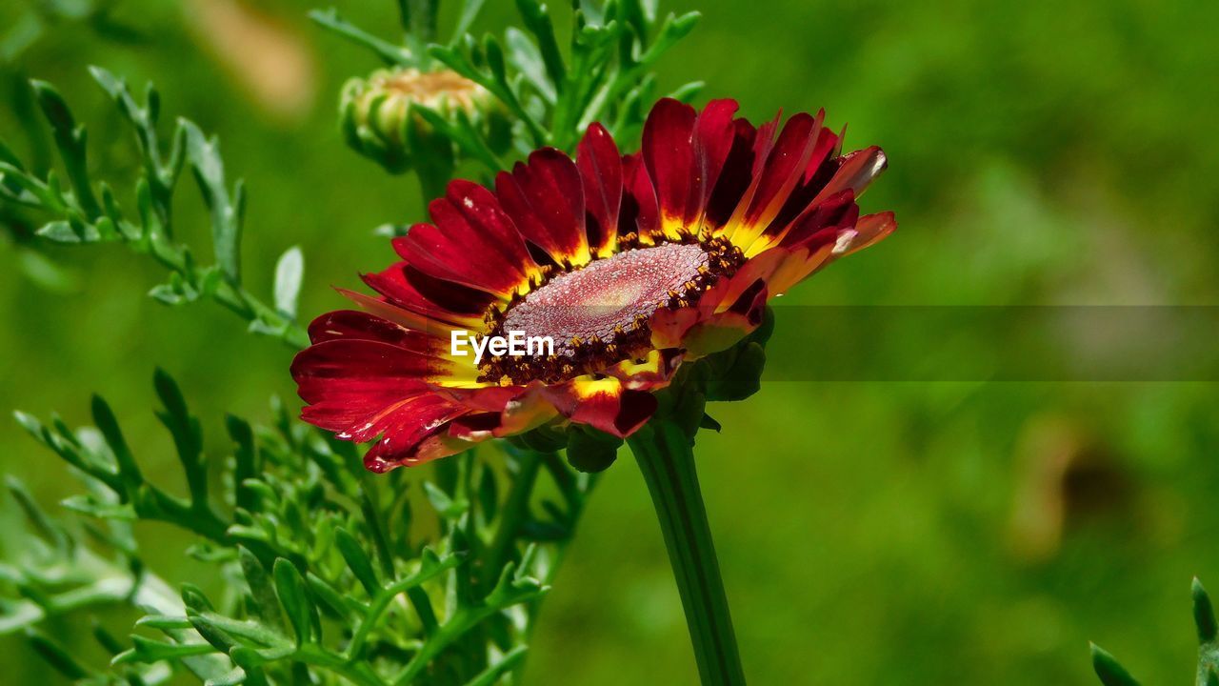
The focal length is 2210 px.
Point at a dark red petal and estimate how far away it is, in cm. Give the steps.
Location: (365, 361)
Edges: (292, 360), (447, 365)
Size in pixels = sqrt((447 - 292)**2 + (365 - 360)**2) = 155 px
True size ~ 1.4 cm
Depth = focal length * true size / size in pixels = 2210 * 1.4 / 155 = 20.0 cm
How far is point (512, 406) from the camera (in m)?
0.182
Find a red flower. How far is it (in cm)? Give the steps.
Location: (586, 281)
Edges: (308, 408), (878, 149)
Size in pixels = sqrt((878 - 308)**2 + (408 - 149)**2) = 626 px
True size ~ 6.1 cm
Depth = focal length * true size / size in pixels = 2210 * 6.1 / 626 = 21.5 cm
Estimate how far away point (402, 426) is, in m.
0.195
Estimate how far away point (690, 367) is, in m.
0.192
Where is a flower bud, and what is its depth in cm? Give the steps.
Location: (404, 125)
Edges: (340, 116), (508, 118)
Size in pixels = sqrt((508 - 340)**2 + (118 - 116)**2) = 168 px
True size ~ 1.9 cm
Depth = focal length * true size / size in pixels = 2210 * 1.9 / 168 = 25.0 cm
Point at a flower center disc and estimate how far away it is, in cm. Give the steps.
Location: (606, 294)
Edges: (504, 329), (706, 255)
Size in pixels = sqrt((706 - 504)**2 + (329 - 255)**2) = 215 px
True size ~ 2.1 cm
Depth = focal length * true size / size in pixels = 2210 * 2.1 / 215 = 21.6 cm
